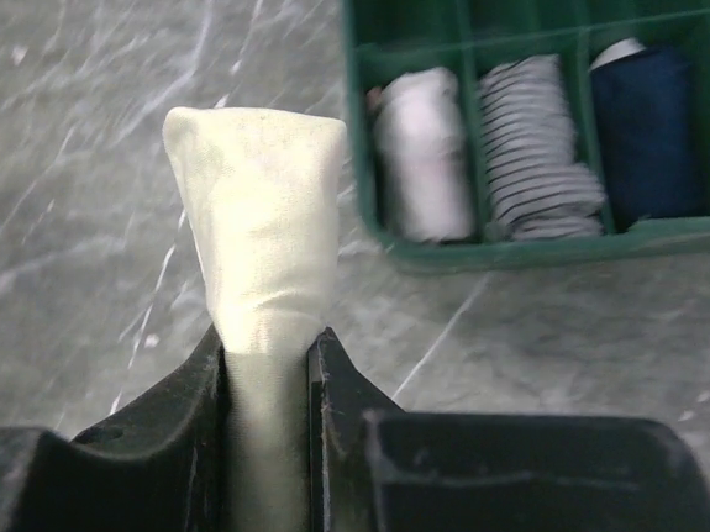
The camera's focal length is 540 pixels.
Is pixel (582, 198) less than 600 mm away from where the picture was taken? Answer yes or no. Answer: Yes.
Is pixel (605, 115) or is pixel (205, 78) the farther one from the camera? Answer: Pixel (205, 78).
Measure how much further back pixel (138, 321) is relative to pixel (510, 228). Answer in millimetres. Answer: 55 mm.
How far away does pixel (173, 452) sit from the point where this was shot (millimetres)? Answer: 66 mm.
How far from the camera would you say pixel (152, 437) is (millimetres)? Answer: 73 mm.
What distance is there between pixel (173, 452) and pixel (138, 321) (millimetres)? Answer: 296 mm.
